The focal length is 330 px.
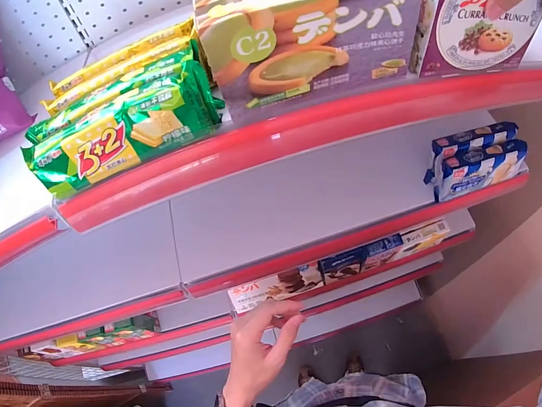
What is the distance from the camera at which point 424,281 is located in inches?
53.63

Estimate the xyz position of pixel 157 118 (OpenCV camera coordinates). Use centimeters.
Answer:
(-8.0, -6.0, 21.2)

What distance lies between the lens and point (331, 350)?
140.1cm

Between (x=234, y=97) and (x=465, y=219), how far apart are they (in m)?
0.76

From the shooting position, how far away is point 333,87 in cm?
23.3

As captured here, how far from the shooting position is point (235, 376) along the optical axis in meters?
0.35

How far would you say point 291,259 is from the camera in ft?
1.72

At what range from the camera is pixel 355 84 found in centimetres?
23.5

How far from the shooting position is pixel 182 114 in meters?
0.22

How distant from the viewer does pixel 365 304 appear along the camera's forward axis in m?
1.33

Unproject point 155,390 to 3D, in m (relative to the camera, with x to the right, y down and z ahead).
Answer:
(-0.637, 0.952, 1.416)

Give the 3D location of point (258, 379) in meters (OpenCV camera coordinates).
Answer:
(-0.018, 0.203, 0.337)

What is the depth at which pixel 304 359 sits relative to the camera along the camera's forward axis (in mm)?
1424
